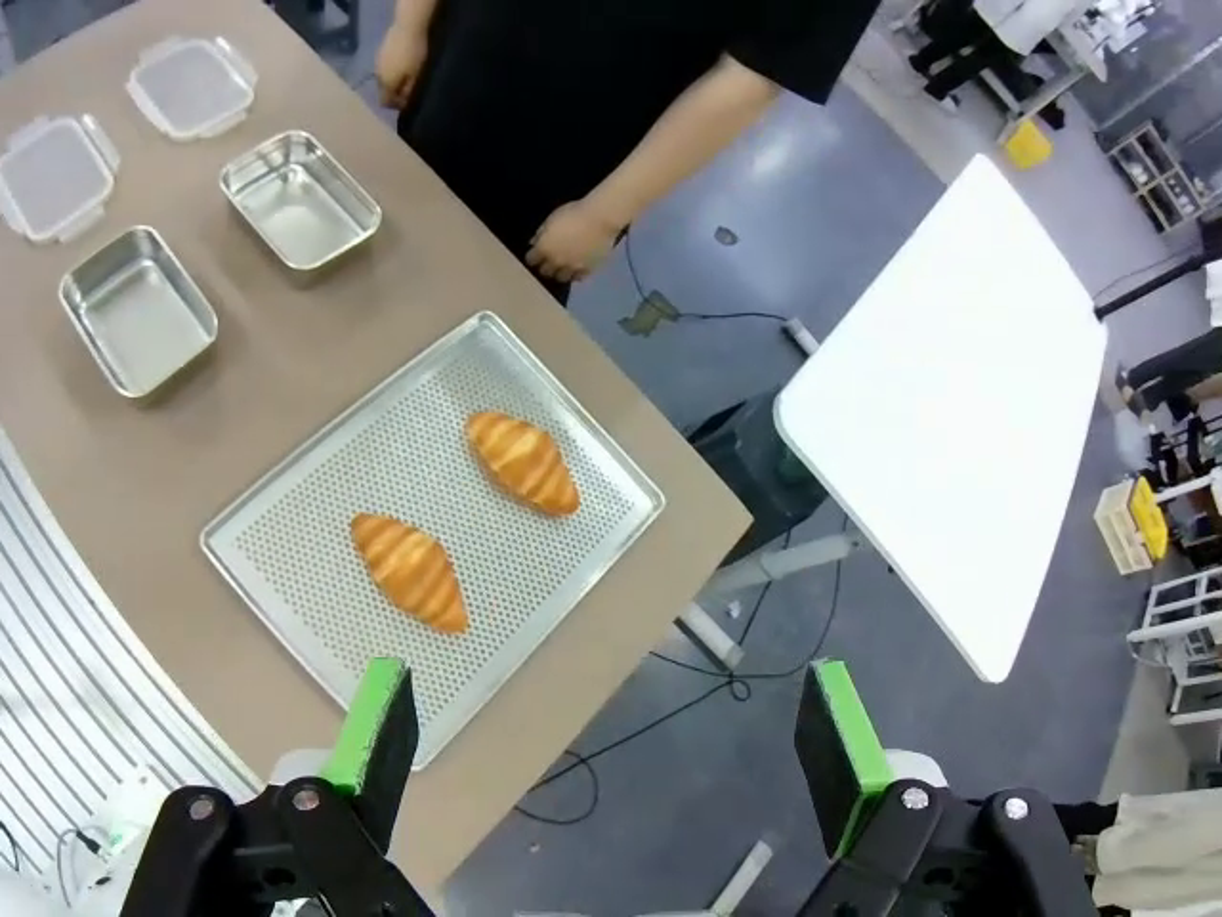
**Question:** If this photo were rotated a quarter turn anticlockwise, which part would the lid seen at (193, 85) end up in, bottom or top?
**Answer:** Bottom

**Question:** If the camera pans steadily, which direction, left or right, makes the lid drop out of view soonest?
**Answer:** Right

